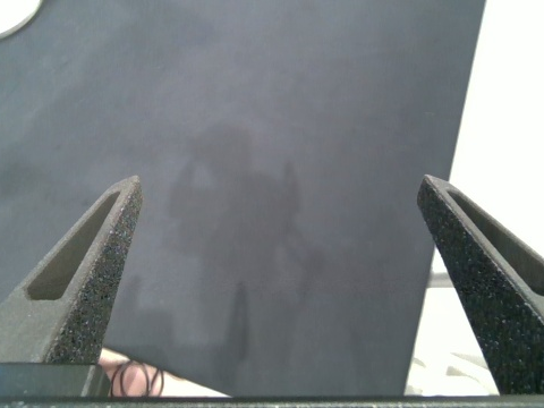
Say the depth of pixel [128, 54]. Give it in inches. 14 in
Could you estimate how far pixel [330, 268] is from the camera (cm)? 39 cm
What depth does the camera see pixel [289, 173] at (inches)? 16 in
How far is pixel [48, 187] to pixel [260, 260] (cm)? 21 cm
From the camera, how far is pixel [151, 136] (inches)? 14 in
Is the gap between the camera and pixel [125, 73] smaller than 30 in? yes
